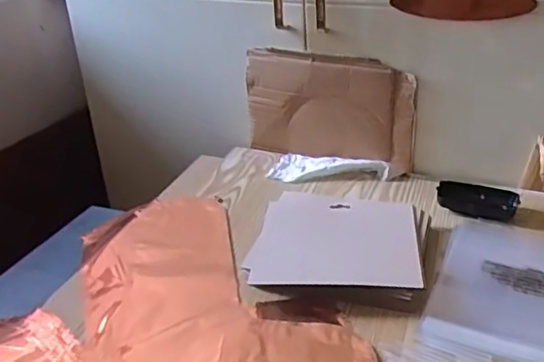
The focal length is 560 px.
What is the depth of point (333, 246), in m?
0.663
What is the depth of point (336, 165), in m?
0.863
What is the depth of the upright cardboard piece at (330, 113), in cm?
88.0
